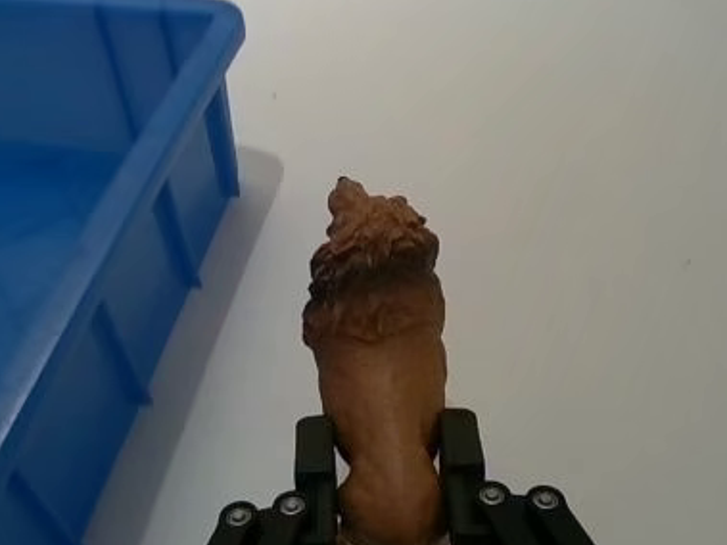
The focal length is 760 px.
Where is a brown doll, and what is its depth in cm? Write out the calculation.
Pixel: (380, 338)
Edge pixels: (319, 384), (445, 384)
Span in pixels = 445 − 319 = 126 px
Actual span ≈ 2.8 cm
Distance = focal length × actual span / span in pixels = 760 × 2.8 / 126 = 16.9 cm
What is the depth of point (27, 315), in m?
0.25
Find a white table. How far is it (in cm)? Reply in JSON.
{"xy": [714, 167], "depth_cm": 30.9}
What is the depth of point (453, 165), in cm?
31.1
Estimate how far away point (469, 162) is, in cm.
31.3
